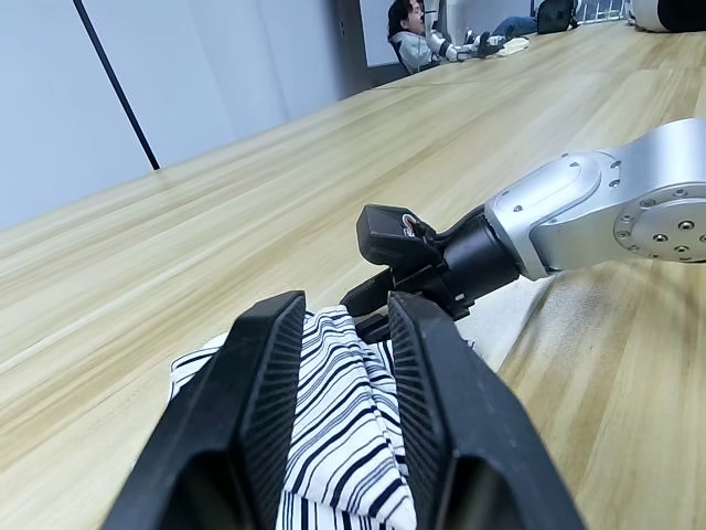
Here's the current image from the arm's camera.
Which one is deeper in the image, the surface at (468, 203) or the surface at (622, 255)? surface at (468, 203)
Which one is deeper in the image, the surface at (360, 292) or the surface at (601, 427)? surface at (360, 292)
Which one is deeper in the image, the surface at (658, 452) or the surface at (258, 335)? surface at (658, 452)
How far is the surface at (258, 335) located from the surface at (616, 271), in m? 0.324
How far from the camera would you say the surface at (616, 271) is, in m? 0.285
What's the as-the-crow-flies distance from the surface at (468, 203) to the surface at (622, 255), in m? 0.263
